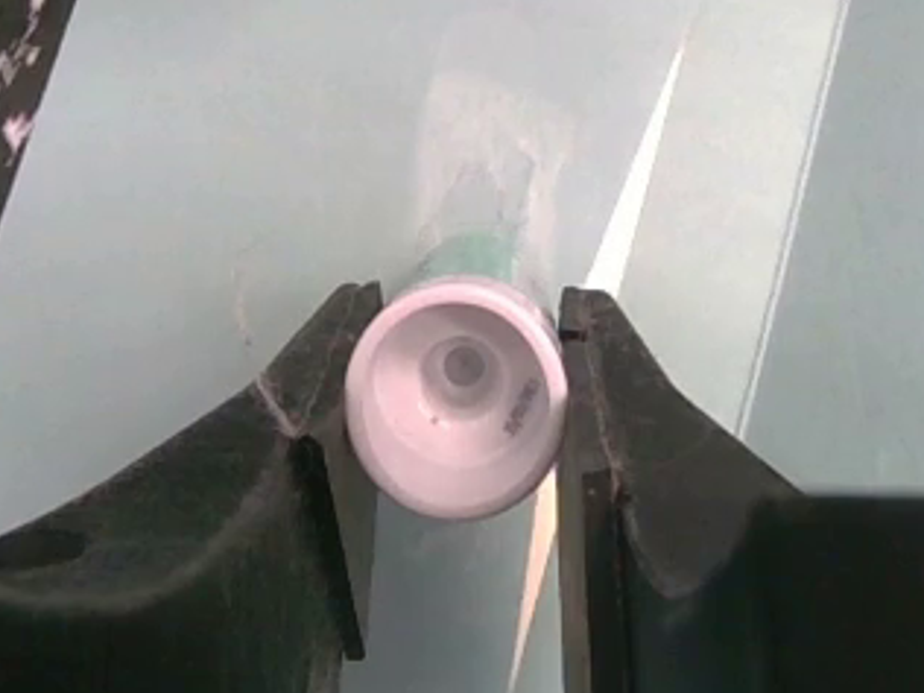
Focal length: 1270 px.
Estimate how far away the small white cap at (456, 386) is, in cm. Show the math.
Real size: about 2.3 cm
Endpoints: (456, 279), (456, 519)
Size in the image = 519 - 279 = 240 px
Distance = focal length * real size / size in the image = 1270 * 2.3 / 240 = 12.2 cm
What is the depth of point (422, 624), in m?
0.17
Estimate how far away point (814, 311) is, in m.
0.18
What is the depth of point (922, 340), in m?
0.19
